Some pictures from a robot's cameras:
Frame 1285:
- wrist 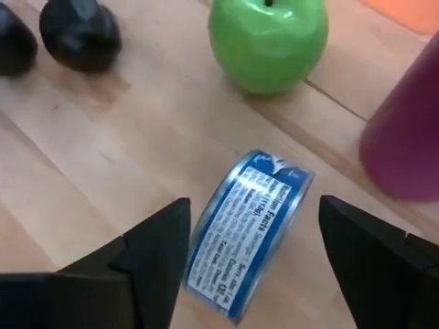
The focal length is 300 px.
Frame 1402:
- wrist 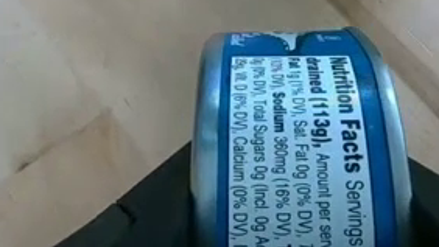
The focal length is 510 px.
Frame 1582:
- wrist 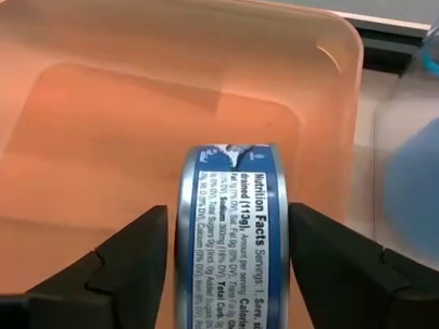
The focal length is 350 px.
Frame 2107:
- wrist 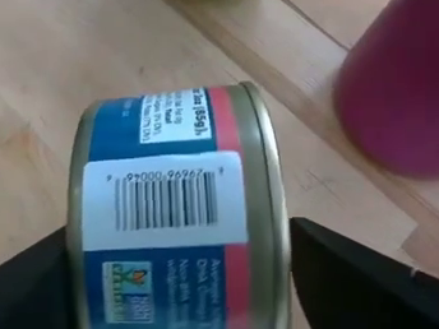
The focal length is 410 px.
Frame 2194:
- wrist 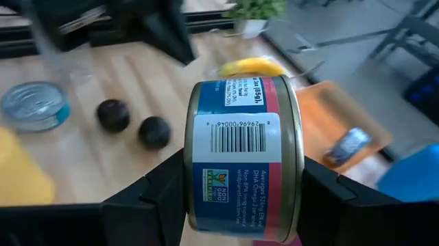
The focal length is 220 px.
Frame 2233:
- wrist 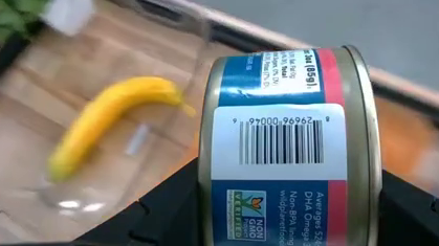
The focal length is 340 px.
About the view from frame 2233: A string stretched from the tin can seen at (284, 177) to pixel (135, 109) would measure 0.369 meters.
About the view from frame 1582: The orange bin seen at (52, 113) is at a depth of 0.207 meters.
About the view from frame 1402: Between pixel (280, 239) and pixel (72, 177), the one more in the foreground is pixel (280, 239).
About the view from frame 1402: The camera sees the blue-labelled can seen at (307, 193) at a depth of 0.076 meters.
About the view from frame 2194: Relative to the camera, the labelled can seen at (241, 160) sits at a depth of 0.081 meters.
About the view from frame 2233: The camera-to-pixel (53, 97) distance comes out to 0.464 meters.
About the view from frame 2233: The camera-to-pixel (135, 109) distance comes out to 0.429 meters.
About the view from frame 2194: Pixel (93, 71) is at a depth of 0.463 meters.
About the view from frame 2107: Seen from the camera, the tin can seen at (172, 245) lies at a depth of 0.081 meters.
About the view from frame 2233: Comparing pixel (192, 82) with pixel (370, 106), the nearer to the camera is pixel (370, 106).
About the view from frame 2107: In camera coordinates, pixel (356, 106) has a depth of 0.177 meters.
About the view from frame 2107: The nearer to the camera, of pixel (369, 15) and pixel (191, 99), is pixel (191, 99).
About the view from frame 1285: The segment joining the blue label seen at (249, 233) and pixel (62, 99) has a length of 0.215 meters.
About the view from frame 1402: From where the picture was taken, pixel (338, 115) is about 0.081 meters away.
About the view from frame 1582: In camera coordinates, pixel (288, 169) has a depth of 0.199 meters.
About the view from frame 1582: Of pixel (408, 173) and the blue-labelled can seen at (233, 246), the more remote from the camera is pixel (408, 173).
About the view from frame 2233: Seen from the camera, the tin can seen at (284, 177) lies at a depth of 0.081 meters.
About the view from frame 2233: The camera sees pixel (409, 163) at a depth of 0.333 meters.
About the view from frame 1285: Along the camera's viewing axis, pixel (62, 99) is 0.255 meters out.
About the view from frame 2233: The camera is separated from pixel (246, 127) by 0.086 meters.
